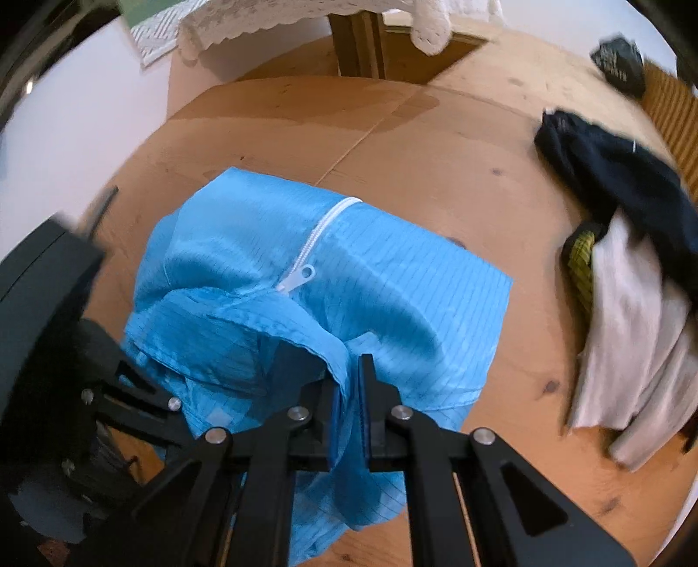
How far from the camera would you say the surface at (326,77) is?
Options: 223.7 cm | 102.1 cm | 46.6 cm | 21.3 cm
46.6 cm
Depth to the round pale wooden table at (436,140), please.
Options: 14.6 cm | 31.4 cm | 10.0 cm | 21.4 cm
31.4 cm
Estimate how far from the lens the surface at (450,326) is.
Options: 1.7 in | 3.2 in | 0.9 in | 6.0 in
6.0 in
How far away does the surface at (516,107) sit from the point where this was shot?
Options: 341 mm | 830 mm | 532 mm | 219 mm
341 mm
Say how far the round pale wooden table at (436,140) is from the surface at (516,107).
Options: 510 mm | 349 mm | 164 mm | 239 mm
239 mm
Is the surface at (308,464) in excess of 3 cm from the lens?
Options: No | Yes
Yes
